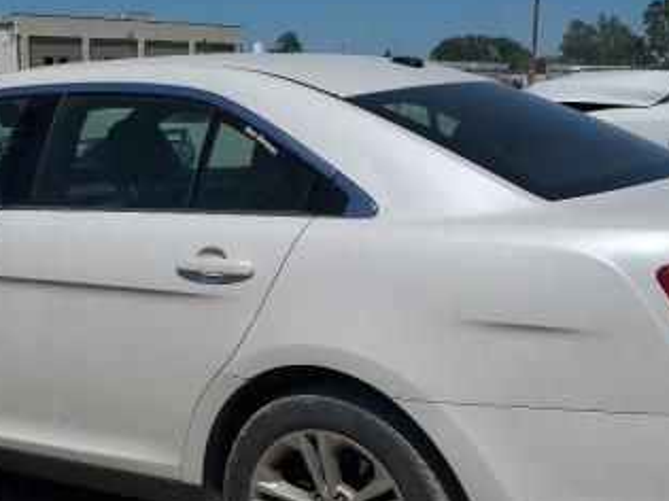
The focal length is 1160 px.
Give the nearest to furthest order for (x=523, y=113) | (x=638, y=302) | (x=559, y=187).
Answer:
(x=638, y=302) < (x=559, y=187) < (x=523, y=113)

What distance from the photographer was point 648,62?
71.1 ft

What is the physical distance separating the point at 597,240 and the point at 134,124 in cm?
157

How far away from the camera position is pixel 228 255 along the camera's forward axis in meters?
3.18

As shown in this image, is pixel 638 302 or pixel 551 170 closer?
pixel 638 302

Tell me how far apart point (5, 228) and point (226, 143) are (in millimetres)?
810

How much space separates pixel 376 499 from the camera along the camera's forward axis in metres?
3.02

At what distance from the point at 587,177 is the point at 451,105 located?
0.49 m

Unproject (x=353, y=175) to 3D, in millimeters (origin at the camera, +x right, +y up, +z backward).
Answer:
(50, 199, -3120)

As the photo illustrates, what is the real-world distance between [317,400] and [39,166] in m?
1.32

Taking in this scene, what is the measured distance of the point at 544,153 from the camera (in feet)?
11.1

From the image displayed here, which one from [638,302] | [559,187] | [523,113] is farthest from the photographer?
[523,113]

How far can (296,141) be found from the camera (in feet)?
10.6

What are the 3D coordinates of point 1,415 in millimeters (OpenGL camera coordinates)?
(-1086, -534, -3712)

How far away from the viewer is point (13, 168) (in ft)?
12.4

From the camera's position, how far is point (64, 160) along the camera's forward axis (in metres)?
3.70

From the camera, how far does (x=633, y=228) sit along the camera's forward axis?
9.04 ft

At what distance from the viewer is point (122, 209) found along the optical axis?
3.51 meters

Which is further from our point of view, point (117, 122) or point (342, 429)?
point (117, 122)

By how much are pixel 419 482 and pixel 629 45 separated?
26.3 m

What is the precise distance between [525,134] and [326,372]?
0.97 metres

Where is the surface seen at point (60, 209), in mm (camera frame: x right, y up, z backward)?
(-858, 129, -3621)
